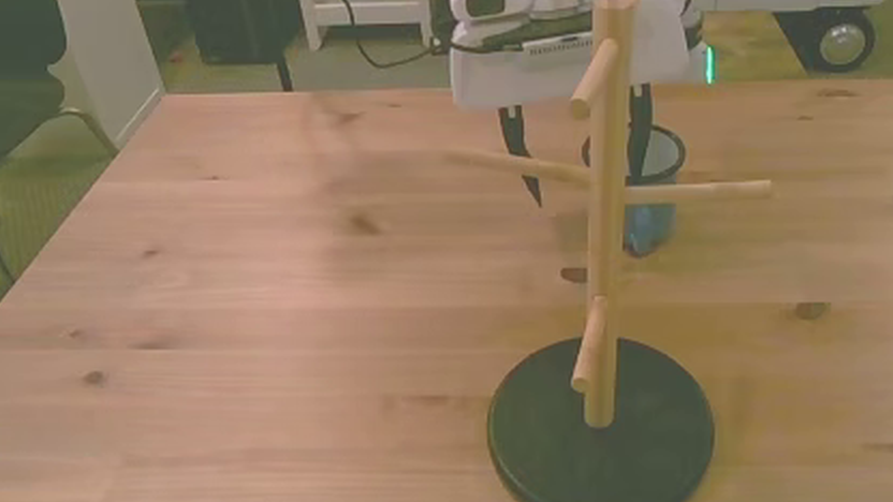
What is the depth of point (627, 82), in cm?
71.6
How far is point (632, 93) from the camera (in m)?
0.720
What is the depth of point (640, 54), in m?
0.701
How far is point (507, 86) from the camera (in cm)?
70.3
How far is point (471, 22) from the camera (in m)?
0.675
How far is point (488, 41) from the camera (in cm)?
69.1
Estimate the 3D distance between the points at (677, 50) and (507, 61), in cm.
14.1
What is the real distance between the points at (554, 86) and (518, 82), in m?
0.031
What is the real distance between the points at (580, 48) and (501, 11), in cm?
7.5
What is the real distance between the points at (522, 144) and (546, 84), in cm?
6.0
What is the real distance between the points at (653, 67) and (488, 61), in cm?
13.7
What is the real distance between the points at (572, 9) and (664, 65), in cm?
9.4
